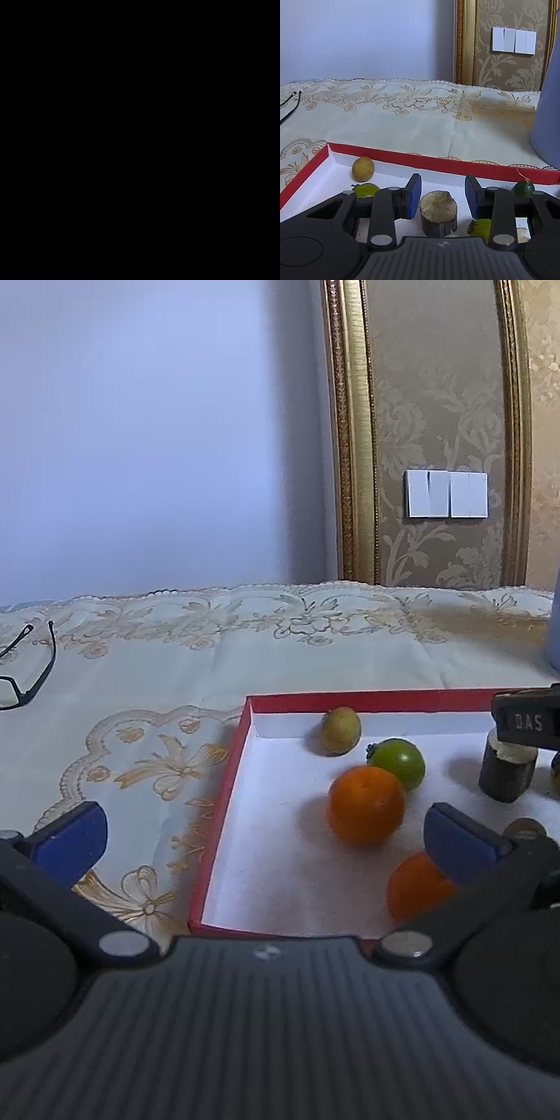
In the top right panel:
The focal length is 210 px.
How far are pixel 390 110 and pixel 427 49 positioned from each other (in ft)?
1.58

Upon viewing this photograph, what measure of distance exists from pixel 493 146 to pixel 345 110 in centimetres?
30.7

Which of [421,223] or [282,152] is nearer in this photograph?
[421,223]

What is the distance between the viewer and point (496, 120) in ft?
1.18

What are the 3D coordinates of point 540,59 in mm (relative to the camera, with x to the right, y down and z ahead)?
(453, -306, 654)

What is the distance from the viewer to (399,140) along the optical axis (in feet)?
1.07

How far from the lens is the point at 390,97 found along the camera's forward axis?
0.47 m

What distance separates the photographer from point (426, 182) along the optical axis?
0.24 meters

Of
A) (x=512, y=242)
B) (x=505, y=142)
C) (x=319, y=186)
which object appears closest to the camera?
(x=512, y=242)

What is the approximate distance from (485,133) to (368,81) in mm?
389

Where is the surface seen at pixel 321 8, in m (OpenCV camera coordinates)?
(-0.453, -0.562, 0.705)

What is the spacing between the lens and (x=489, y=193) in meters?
0.10

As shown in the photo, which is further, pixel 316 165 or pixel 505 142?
pixel 505 142

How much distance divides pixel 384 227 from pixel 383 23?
2.764 ft

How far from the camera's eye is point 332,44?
0.80 m

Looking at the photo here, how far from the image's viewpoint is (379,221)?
70 millimetres

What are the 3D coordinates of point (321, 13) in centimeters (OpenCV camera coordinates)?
(-45.5, -54.2, 71.9)

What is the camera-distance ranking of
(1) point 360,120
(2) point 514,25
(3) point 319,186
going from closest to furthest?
(3) point 319,186 → (1) point 360,120 → (2) point 514,25

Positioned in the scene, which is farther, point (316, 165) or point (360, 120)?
point (360, 120)

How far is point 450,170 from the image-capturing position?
230mm

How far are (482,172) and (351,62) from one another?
0.81 metres

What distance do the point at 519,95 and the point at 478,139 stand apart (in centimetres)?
22.5

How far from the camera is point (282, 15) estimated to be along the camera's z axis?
0.71 metres
